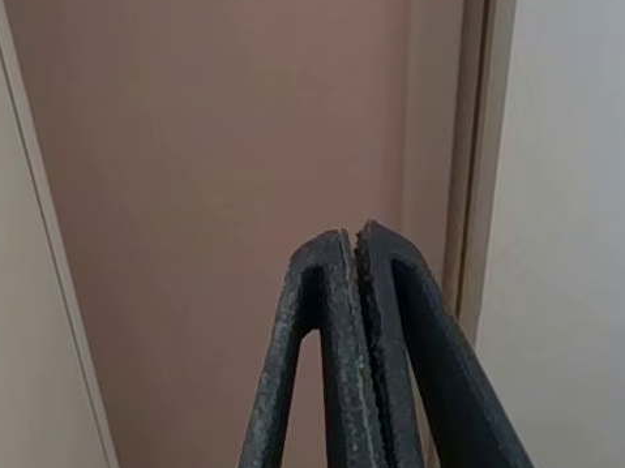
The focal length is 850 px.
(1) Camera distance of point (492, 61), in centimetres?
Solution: 52.5 centimetres
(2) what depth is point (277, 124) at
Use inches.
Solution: 24.6 inches
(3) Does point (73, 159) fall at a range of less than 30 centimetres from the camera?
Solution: no
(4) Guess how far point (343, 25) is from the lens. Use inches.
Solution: 23.1 inches
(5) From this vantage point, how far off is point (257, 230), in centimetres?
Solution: 67.4 centimetres
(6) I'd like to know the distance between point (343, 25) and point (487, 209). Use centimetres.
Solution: 15.8 centimetres
